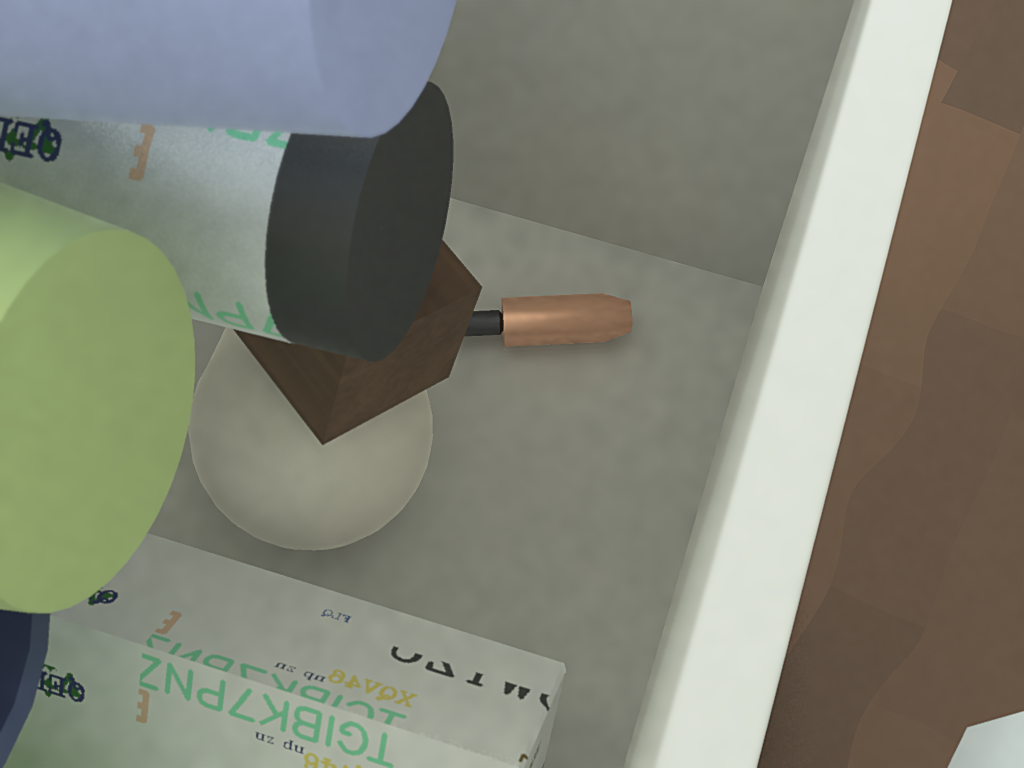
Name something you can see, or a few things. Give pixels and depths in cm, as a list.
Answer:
- plug [555,319]: 41.3 cm

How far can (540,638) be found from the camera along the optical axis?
38.9 cm

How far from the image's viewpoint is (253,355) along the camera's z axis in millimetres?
355

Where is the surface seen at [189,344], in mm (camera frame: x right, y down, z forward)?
(-52, -6, 266)

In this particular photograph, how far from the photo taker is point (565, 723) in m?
0.38

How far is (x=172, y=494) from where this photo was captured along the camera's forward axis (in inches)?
15.88

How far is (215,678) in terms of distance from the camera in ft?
1.05

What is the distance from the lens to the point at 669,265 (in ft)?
1.42

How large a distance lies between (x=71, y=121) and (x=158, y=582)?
0.10 meters

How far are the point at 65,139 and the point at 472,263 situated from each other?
0.16m

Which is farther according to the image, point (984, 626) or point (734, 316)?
point (734, 316)

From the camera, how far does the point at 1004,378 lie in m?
0.42

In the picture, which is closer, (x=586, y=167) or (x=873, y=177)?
(x=873, y=177)

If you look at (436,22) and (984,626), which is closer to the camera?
(436,22)

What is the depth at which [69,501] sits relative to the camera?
0.797 feet

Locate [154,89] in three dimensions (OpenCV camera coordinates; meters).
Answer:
(-0.047, -0.039, 0.217)

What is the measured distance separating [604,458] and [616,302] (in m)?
0.04
